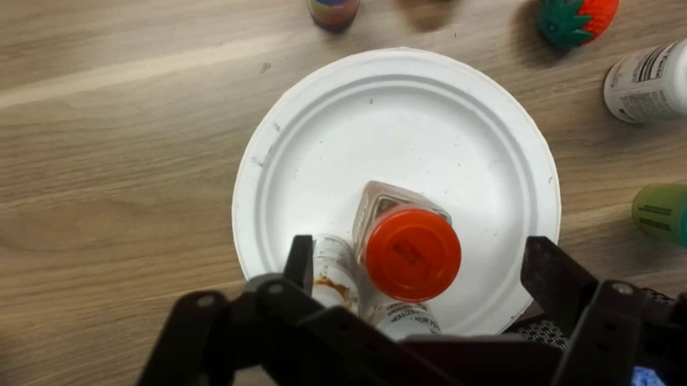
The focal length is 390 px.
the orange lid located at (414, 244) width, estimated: 4 centimeters.
